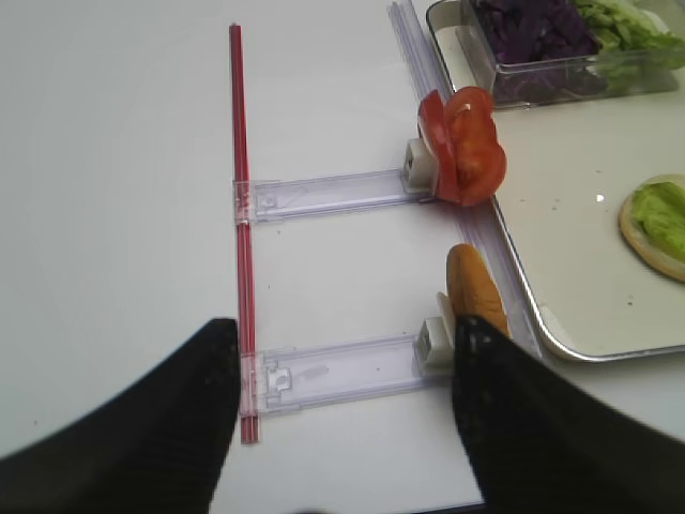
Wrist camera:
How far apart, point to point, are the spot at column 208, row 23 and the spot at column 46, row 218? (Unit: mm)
I'd say 251 mm.

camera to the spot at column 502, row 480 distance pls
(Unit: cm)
8.3 cm.

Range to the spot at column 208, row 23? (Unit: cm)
About 52.5 cm from the camera.

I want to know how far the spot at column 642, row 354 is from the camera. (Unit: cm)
About 31.5 cm from the camera.

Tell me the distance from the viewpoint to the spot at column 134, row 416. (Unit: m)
Maybe 0.077 m.

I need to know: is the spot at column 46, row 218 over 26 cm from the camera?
Yes.

